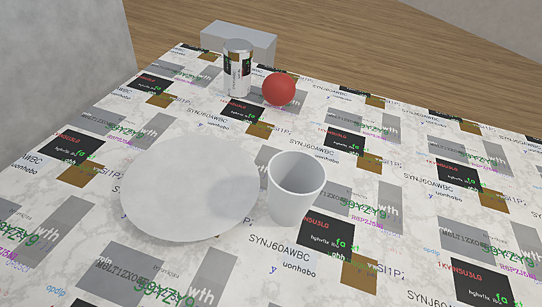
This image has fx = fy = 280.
Between the plate seen at (190, 188) and the cup seen at (295, 180), how far is it? [centimetres] Answer: Around 17.9 cm.
Find the real distance, not the image one, between the can seen at (237, 67) and the point at (73, 14). [centimetres] Answer: Around 45.2 cm.
Depth check: which is nearer the camera, the point at (286, 91) or the plate seen at (190, 188)? Answer: The plate seen at (190, 188).
Distance of the can seen at (237, 67) from the lens? [centimetres] Answer: Around 62.7 cm.
